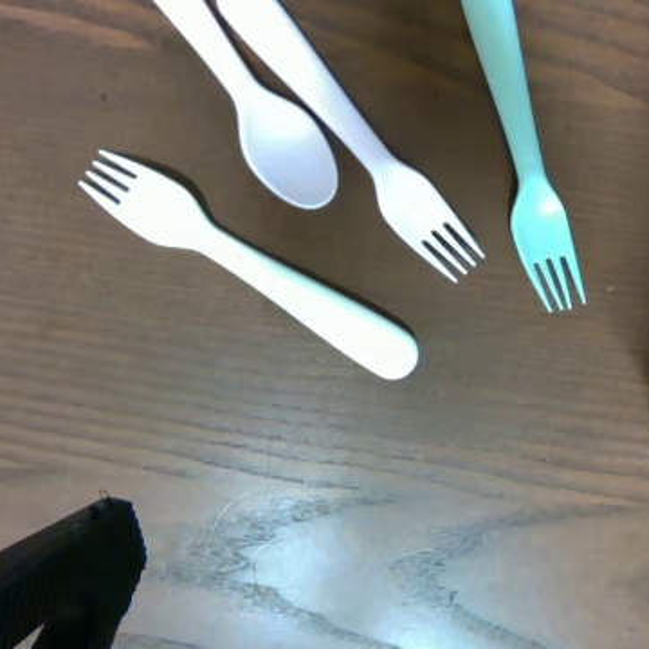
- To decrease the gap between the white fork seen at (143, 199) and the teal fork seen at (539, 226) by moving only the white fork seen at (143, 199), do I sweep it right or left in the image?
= right
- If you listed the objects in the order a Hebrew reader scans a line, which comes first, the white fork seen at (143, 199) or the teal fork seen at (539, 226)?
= the teal fork
